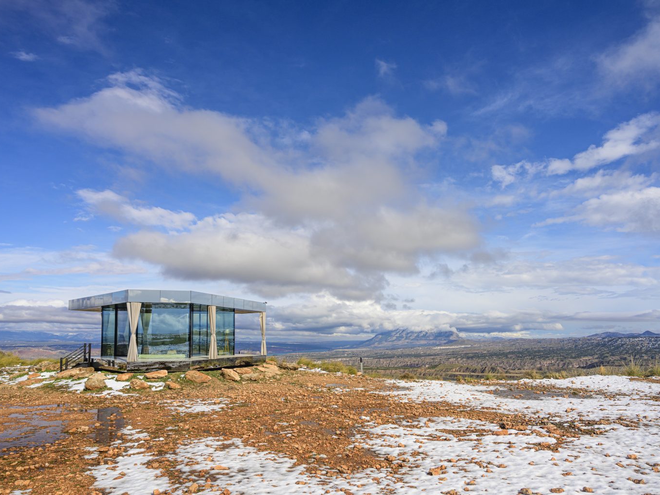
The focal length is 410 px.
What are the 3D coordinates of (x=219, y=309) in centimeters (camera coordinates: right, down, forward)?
(-814, 461, 3047)

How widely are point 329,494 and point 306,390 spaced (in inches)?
544

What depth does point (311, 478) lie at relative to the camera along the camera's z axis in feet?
26.0

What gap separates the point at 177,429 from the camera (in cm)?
1220

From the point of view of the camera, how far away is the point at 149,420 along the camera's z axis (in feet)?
43.9

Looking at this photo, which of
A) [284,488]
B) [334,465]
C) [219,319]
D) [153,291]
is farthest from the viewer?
[219,319]

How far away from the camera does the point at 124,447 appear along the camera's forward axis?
10.1 m

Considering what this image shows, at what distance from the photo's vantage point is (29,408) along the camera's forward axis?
52.9ft

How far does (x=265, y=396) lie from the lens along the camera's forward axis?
18.7 m

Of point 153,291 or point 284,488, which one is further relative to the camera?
point 153,291

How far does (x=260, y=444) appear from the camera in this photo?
412 inches

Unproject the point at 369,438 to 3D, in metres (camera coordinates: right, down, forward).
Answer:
(1.06, 5.14, 11.03)

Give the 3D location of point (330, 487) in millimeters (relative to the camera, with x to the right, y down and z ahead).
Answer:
(-1, 4362, 7464)

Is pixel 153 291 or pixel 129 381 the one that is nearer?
pixel 129 381

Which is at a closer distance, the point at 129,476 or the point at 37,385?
the point at 129,476

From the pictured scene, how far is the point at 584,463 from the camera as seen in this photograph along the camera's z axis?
8.21 m

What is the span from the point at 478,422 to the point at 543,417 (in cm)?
247

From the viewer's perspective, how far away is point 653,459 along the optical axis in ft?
27.4

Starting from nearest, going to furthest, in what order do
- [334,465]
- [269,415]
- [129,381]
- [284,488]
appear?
1. [284,488]
2. [334,465]
3. [269,415]
4. [129,381]

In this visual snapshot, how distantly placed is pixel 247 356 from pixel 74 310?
13465mm

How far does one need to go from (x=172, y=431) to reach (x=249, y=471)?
4.59 meters

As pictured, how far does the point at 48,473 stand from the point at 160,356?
18.3 meters

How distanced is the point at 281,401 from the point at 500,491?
37.9 feet
